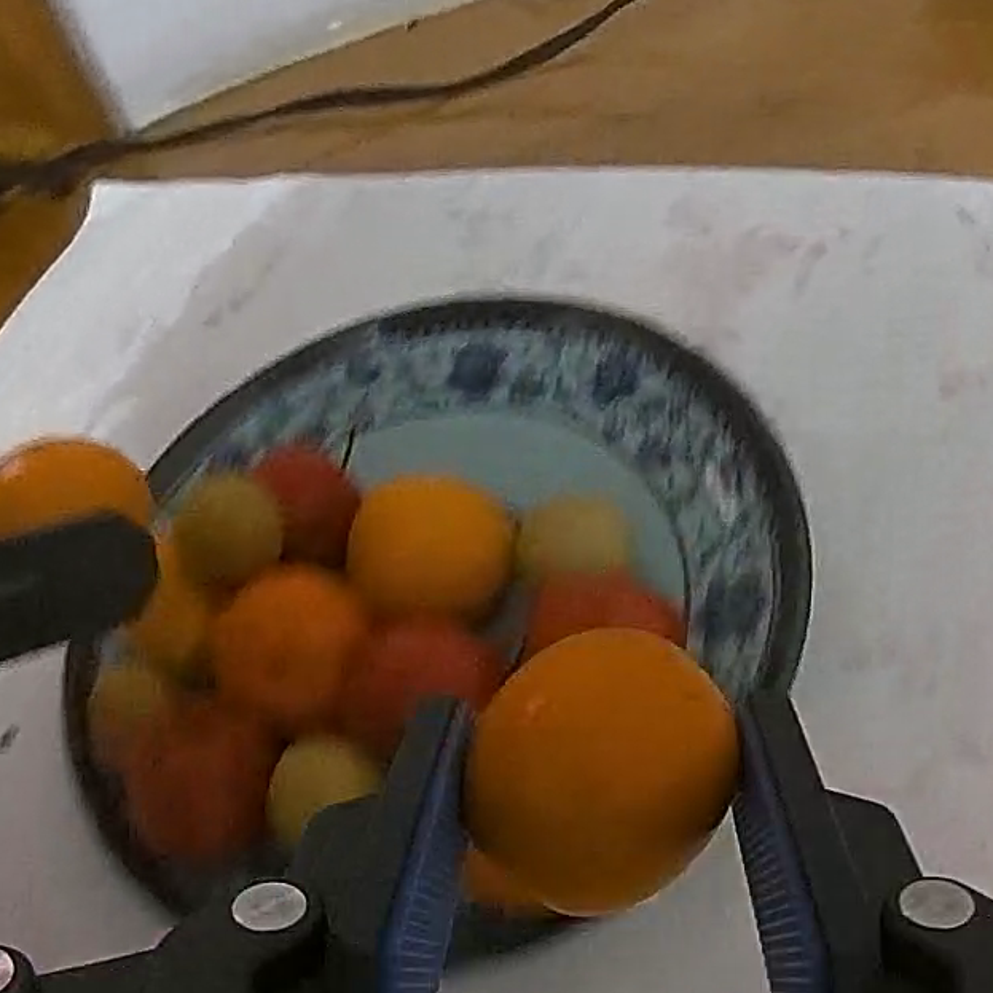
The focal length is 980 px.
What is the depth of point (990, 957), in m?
0.068
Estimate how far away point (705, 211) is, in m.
0.306
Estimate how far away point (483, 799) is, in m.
0.103
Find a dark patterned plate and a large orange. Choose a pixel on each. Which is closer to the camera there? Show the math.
Dark patterned plate: pixel (531, 400), depth ~ 25.2 cm
Large orange: pixel (603, 767), depth ~ 10.0 cm
Depths: 10.0 < 25.2
Answer: large orange
